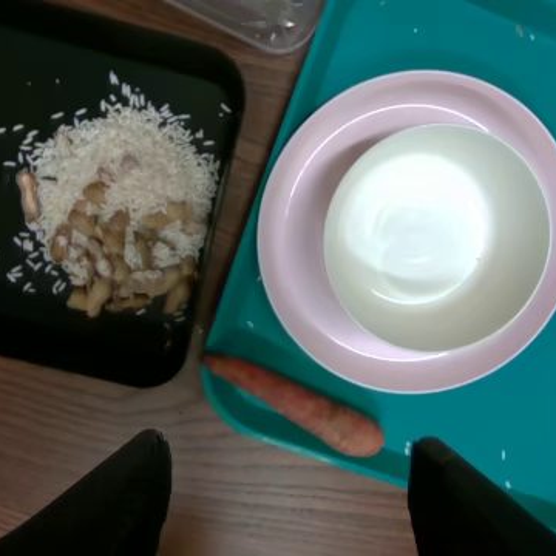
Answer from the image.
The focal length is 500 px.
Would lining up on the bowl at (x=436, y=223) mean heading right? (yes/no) yes
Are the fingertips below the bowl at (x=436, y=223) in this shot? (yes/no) yes
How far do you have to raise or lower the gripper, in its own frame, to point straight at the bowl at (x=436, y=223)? down: 29 millimeters
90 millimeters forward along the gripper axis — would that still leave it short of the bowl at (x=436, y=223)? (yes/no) yes
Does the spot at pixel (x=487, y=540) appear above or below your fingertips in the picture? below
